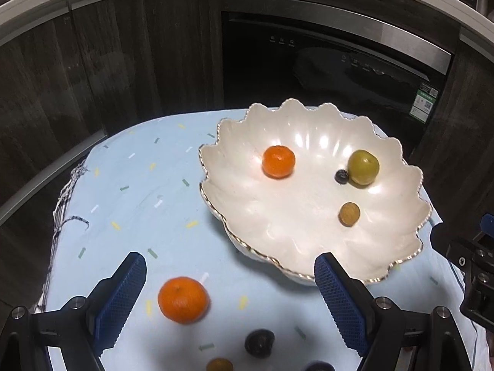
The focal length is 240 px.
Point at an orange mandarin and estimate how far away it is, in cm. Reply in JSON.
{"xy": [278, 161], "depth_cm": 29.6}
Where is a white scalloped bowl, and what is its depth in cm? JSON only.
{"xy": [293, 237], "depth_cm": 25.7}
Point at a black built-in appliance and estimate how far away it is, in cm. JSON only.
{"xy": [328, 58], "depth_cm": 43.4}
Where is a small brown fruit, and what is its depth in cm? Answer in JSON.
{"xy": [349, 214], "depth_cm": 25.1}
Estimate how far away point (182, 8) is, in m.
0.470
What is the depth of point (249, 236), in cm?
23.9
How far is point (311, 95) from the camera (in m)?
0.533
